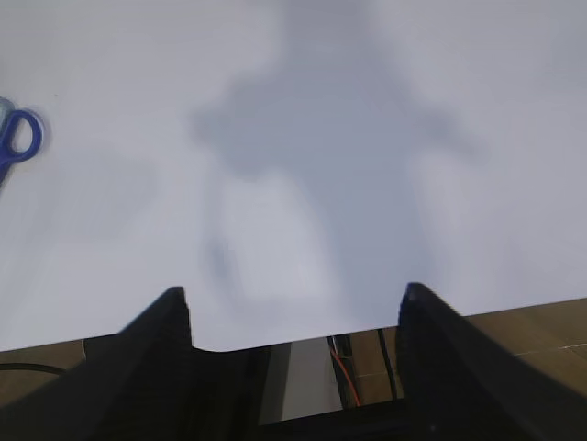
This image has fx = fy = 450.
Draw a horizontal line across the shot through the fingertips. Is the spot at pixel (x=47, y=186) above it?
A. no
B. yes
B
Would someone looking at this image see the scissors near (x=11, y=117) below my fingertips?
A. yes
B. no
B
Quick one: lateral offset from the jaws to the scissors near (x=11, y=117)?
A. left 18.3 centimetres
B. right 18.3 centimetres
A
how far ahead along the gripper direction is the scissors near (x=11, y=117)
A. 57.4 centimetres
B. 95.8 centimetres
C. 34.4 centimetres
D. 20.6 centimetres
D
